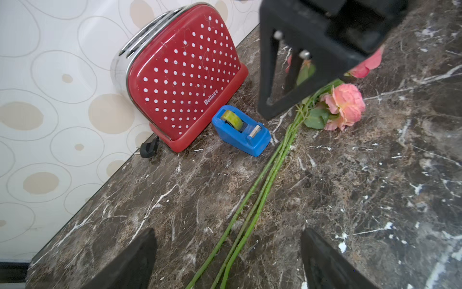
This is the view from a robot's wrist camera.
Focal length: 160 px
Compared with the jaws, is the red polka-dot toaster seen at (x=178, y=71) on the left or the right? left
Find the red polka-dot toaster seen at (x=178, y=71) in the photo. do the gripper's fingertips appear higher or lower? lower
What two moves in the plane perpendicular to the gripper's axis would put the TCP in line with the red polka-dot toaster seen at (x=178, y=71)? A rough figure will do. left: 9 cm; up: 6 cm
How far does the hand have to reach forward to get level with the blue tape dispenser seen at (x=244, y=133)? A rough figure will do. 22 cm
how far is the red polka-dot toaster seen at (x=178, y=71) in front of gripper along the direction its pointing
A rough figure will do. 27 cm
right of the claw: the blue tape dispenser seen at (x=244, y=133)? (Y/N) Y
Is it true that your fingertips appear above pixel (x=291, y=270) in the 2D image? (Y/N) Y
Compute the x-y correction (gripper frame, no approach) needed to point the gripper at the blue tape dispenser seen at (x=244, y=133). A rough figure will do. right: 3 cm; down: 3 cm
